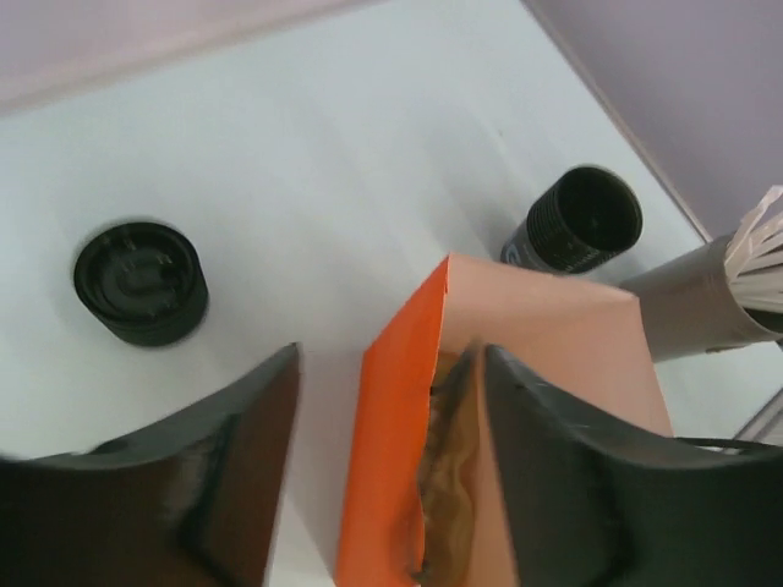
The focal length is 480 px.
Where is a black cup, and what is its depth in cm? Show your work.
Position in the image: (582, 223)
Edges: (540, 197), (602, 263)
Size in pixels = sqrt((602 - 540)**2 + (263 - 197)**2) = 91 px
Physical size ~ 8.3 cm
Distance from the camera = focal length * physical size / size in pixels = 480 * 8.3 / 91 = 43.8 cm
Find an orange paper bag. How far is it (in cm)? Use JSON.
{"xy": [575, 330], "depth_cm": 29.9}
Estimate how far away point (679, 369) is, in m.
0.571
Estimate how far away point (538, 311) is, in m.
0.292
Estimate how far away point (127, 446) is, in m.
0.073
